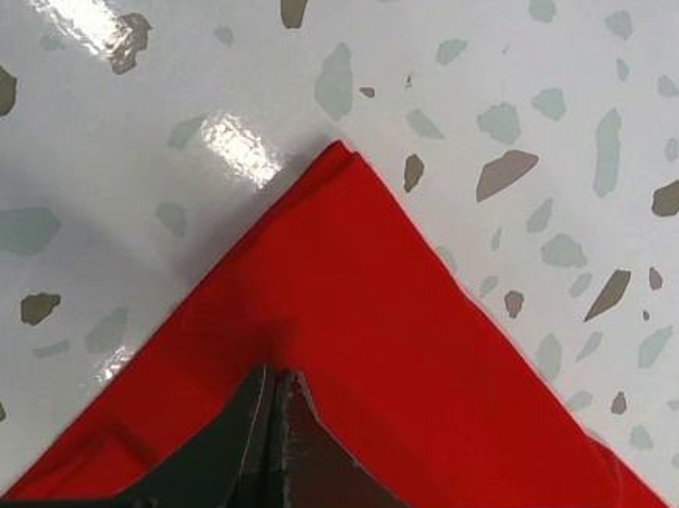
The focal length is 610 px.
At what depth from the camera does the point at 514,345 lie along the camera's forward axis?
0.784ft

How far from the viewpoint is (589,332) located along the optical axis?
0.823 feet

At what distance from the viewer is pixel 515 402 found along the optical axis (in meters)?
0.243

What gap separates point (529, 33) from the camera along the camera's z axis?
212mm

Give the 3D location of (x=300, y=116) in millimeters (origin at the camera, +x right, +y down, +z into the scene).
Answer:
(-12, -43, 191)

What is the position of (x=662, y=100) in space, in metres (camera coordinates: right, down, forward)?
(0.122, -0.058, 0.238)

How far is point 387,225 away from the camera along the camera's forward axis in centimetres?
20.7

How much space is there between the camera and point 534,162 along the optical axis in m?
0.224

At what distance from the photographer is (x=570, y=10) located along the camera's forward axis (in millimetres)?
216

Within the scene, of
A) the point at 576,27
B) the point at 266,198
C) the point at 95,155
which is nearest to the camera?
the point at 95,155

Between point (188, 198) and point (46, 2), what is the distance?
0.212 feet

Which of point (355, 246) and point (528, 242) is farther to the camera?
point (528, 242)

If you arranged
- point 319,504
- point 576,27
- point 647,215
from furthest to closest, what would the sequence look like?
point 647,215, point 576,27, point 319,504

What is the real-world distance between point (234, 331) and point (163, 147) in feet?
0.206

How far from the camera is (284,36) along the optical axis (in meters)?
0.184

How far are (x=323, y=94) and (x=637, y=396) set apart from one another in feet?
0.630

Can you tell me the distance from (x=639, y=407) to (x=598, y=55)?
0.152 meters

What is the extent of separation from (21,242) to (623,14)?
216mm

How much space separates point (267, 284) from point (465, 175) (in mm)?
79

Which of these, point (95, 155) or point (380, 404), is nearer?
point (95, 155)

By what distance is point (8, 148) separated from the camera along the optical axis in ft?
0.539

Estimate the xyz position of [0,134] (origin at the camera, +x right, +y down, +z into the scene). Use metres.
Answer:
(-0.093, -0.033, 0.163)
